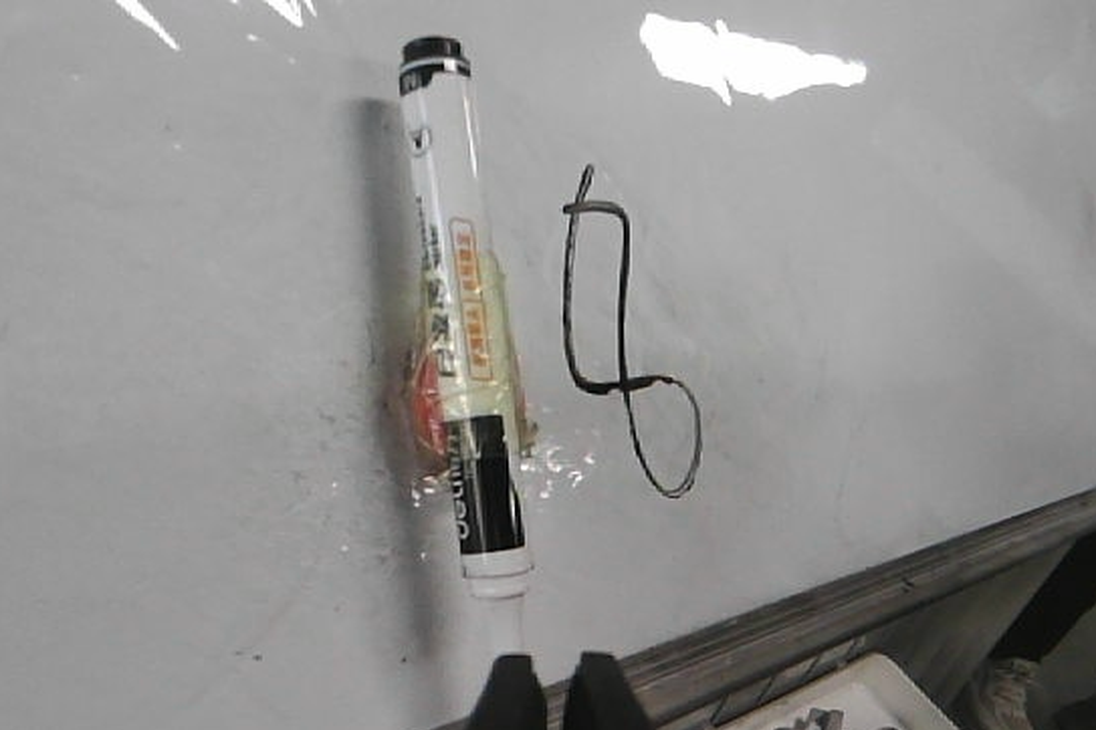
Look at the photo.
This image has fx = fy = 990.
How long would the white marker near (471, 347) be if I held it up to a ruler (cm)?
11.6 centimeters
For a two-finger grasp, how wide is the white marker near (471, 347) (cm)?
1.6 centimeters
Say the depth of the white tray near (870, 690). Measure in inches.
23.1 inches
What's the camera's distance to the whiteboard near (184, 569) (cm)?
18.5 centimeters
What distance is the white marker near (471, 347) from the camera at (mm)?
204 millimeters
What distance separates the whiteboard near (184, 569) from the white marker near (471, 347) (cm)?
6.9 centimeters
